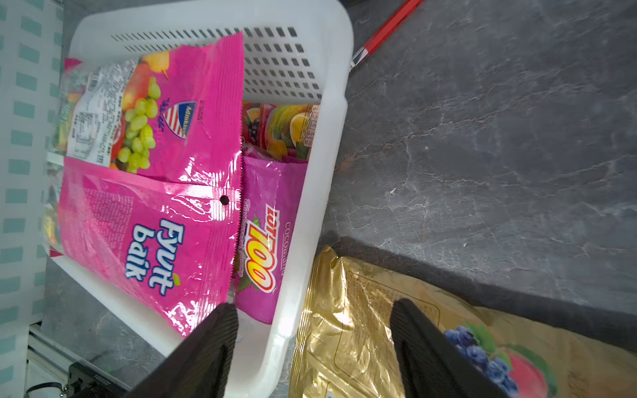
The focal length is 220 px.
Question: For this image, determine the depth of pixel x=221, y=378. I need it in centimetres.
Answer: roughly 8.2 centimetres

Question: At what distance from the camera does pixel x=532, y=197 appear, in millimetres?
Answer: roughly 178 millimetres

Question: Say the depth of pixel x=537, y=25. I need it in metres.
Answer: roughly 0.183 metres

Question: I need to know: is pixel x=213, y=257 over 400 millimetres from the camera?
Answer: no

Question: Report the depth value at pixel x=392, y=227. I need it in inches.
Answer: roughly 8.5 inches

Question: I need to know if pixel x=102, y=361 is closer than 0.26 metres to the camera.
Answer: no

